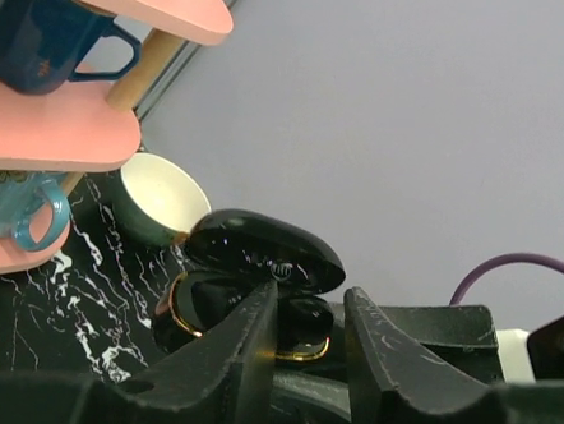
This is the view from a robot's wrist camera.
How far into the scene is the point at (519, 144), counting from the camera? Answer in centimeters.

around 65.0 centimeters

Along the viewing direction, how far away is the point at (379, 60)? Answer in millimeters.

around 756 millimeters

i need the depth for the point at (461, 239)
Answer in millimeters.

around 693 millimeters

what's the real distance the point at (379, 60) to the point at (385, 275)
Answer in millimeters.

around 327 millimeters

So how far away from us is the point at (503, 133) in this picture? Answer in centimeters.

around 66.1 centimeters

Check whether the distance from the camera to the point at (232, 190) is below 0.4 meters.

no

